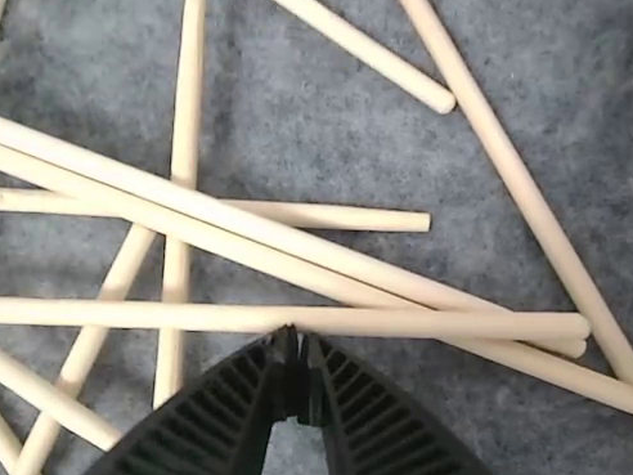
Input: Which of the two, the surface at x=313, y=30 or the surface at x=631, y=327, is further from the camera?
A: the surface at x=631, y=327
B: the surface at x=313, y=30
Output: B: the surface at x=313, y=30
Input: So is the surface at x=472, y=1 further from the camera than 10in, would you say?
A: No
B: Yes
Output: A: No
Input: Compute the depth of the surface at x=192, y=58 in camera coordinates.
A: 3in
B: 2in
C: 5in
D: 9in
Output: C: 5in
Input: Need the closer of the surface at x=161, y=89 and the surface at x=609, y=340 to the camera.
A: the surface at x=609, y=340
B: the surface at x=161, y=89
Output: A: the surface at x=609, y=340
Input: How far away from the viewer does the surface at x=353, y=144 sit?
A: 6in
B: 13in
C: 4in
D: 9in
Output: A: 6in
